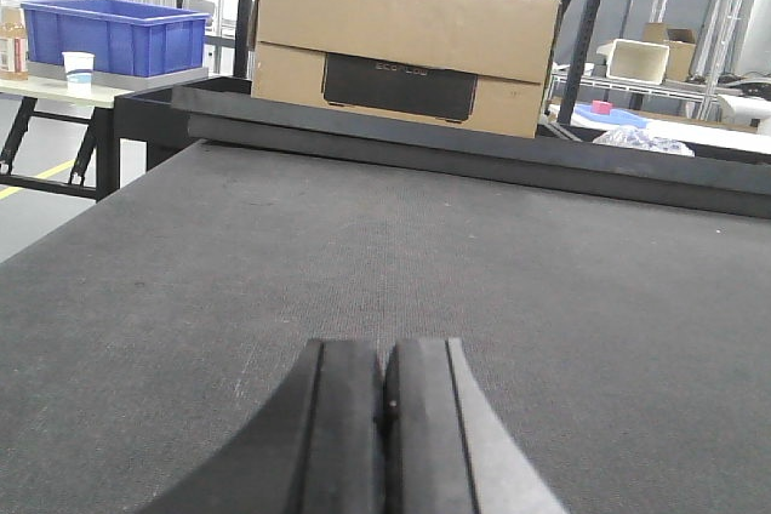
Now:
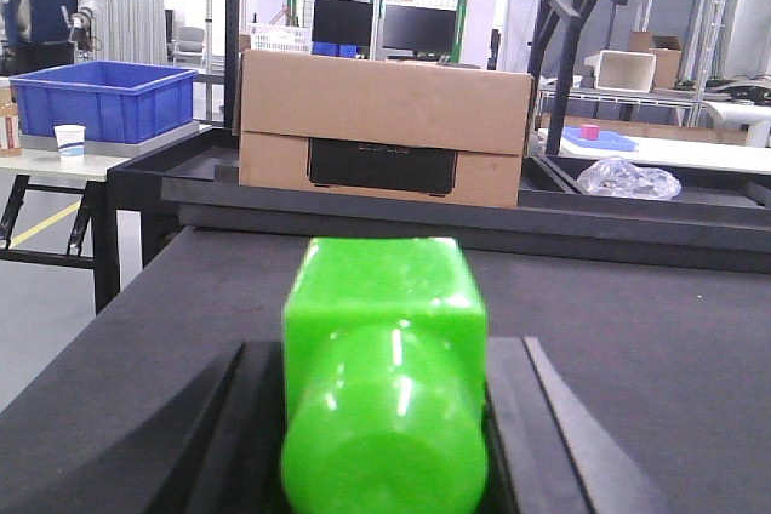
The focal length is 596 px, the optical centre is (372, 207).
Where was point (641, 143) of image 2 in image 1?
[653, 122]
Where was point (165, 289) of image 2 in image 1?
[173, 183]
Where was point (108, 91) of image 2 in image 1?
[119, 21]
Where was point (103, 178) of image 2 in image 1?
[110, 105]
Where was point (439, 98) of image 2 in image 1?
[462, 19]
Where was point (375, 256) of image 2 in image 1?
moved
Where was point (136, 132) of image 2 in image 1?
[145, 66]
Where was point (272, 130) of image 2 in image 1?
[288, 43]
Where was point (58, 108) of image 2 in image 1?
[68, 36]
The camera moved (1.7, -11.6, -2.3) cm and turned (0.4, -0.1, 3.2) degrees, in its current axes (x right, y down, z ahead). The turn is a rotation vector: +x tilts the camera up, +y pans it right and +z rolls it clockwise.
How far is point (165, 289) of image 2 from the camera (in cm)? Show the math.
Match in image 1: (173, 183)
Lens distortion: small
Without the rotation = (173, 183) rotated by (-0.4, 0.1, -3.2) degrees = (173, 198)
Disparity in y = 198 − 289 = -91 px
Pixels from centre = 198 − 207 = -9 px
Depth = (focal length × move down − pixels from centre × move ahead) ÷ disparity = (596 × (-11.6) − (-9) × (-2.3)) ÷ (-91) = (-6913.6 − 20.7) ÷ (-91) = -6934.3 ÷ (-91) = 76.2 cm
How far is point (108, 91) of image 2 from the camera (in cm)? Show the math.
Match in image 1: (119, 21)
Lens distortion: small
Without the rotation = (119, 21) rotated by (-0.4, 0.1, -3.2) degrees = (111, 40)
Disparity in y = 40 − 91 = -51 px
Pixels from centre = 40 − 207 = -167 px
Depth = (focal length × move down − pixels from centre × move ahead) ÷ disparity = (596 × (-11.6) − (-167) × (-2.3)) ÷ (-51) = (-6913.6 − 384.1) ÷ (-51) = -7297.7 ÷ (-51) = 143.1 cm
